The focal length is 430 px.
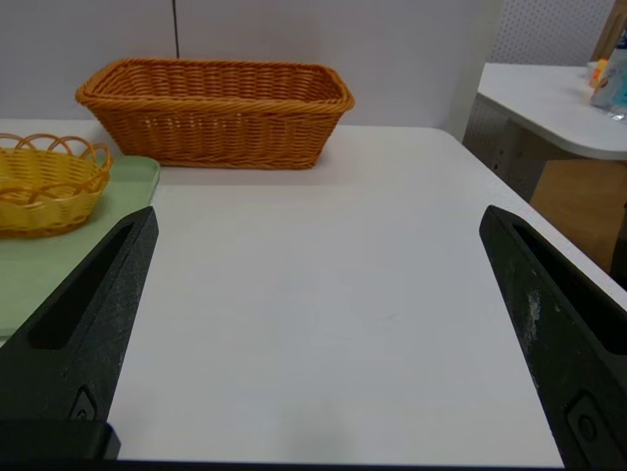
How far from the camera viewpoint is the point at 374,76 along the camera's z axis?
2.022 ft

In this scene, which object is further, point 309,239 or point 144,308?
point 309,239

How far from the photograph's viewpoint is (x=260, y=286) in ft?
1.054

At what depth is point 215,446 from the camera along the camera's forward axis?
21.3 centimetres

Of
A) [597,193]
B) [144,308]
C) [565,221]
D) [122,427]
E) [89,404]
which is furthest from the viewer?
[597,193]

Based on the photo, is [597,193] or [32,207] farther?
[597,193]

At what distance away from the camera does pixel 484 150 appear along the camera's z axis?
105.3 cm

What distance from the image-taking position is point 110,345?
0.084 meters

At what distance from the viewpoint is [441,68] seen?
2.052 ft

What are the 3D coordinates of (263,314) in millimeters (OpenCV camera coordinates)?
(-36, 56, 297)

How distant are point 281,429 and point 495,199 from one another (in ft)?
1.190

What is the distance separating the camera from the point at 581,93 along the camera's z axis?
0.926m

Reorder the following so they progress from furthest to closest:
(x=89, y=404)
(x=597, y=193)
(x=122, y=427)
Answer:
(x=597, y=193) > (x=122, y=427) > (x=89, y=404)

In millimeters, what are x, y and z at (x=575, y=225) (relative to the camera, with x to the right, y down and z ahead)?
(1165, -45, 1974)

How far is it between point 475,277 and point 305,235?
0.147 m

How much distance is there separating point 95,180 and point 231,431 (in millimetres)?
233

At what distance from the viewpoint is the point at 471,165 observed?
1.815ft

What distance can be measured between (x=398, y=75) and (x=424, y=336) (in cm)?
44.4

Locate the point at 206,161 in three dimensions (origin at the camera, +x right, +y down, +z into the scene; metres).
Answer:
(-0.123, -0.085, 0.479)

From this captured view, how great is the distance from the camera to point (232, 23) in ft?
1.807

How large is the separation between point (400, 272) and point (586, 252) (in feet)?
5.789

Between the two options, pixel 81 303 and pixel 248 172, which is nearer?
pixel 81 303

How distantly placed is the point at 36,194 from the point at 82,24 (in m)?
0.335
